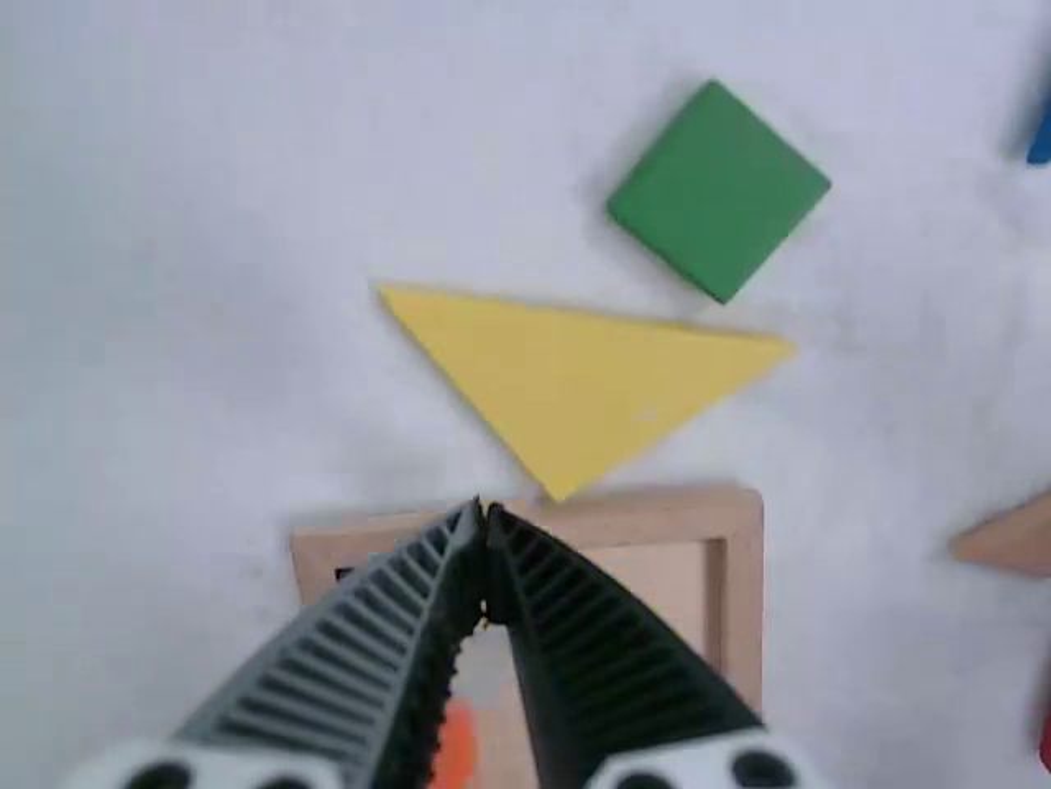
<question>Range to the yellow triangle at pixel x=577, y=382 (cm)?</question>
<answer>16.8 cm</answer>
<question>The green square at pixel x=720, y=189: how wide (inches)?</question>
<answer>1.4 in</answer>
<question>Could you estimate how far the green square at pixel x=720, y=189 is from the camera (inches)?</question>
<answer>6.1 in</answer>
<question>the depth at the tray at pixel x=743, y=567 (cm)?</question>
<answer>18.6 cm</answer>
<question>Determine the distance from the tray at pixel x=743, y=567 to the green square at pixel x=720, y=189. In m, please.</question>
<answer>0.092 m</answer>
